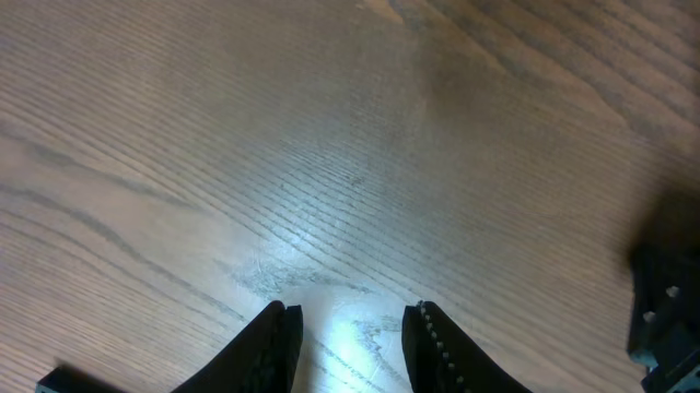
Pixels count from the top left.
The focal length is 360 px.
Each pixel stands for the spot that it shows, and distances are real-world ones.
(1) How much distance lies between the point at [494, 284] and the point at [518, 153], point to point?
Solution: Approx. 0.097 meters.
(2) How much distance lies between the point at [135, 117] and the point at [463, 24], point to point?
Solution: Approx. 0.243 meters.
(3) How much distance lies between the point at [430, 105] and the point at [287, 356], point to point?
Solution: Approx. 0.194 meters.
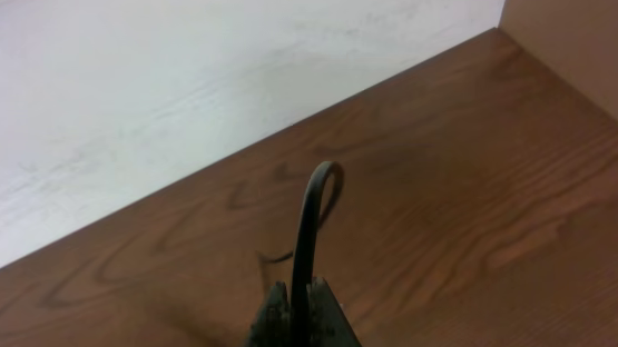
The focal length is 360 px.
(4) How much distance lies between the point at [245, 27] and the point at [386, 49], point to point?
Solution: Approx. 0.249 meters.
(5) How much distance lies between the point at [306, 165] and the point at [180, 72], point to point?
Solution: Approx. 0.237 meters.
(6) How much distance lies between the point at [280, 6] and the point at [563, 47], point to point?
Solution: Approx. 0.431 meters.
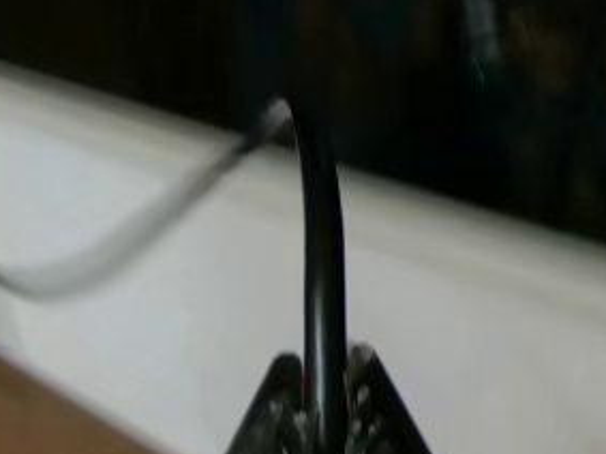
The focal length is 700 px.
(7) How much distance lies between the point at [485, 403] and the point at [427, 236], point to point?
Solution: Approx. 0.146 meters.
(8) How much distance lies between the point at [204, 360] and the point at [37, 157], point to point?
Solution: Approx. 0.274 meters.
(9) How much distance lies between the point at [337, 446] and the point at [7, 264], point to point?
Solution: Approx. 0.845 meters.
